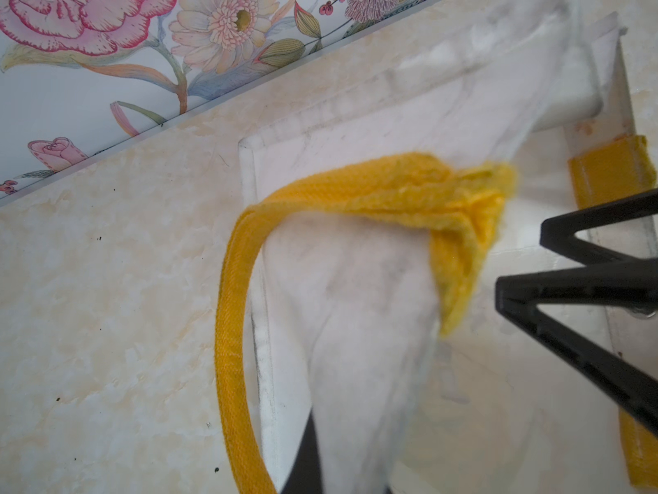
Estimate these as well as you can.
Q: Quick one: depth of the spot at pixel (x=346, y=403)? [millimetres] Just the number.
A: 78
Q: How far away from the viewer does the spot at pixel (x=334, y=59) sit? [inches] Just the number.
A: 14.5
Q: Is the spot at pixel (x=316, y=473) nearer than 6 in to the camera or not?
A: yes
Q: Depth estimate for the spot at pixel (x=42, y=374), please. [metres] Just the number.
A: 0.327
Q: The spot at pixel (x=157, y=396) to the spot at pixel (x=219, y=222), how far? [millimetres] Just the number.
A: 194
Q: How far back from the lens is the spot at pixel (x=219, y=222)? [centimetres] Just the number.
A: 34.3
